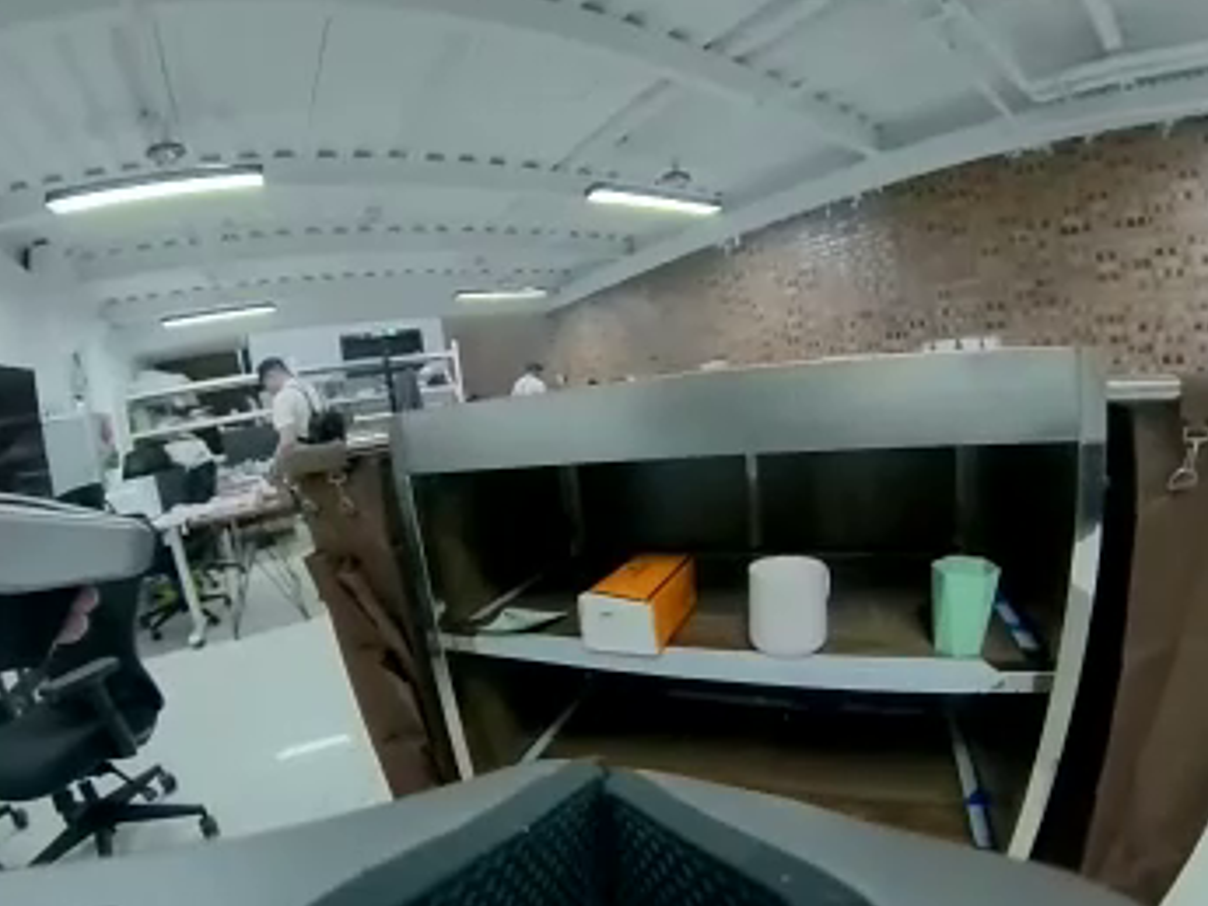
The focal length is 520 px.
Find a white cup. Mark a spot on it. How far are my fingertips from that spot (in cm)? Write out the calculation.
Where the fingertips would meet: pixel (589, 757), depth ≈ 10.7 cm
White cup: pixel (786, 585), depth ≈ 53.2 cm
Ahead = object depth - fingertip depth = 53.2 - 10.7 = 42.5 cm
Right of the fingertips ≈ 17.8 cm
Down from the fingertips ≈ 2.7 cm
Distance = √(ahead² + right² + down²) = √(42.5² + 17.8² + 2.7²) = 46.2 cm
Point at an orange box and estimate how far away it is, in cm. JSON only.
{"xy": [646, 599], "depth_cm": 56.7}
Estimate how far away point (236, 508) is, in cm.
321.8
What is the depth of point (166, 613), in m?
2.880
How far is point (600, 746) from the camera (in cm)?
89.2
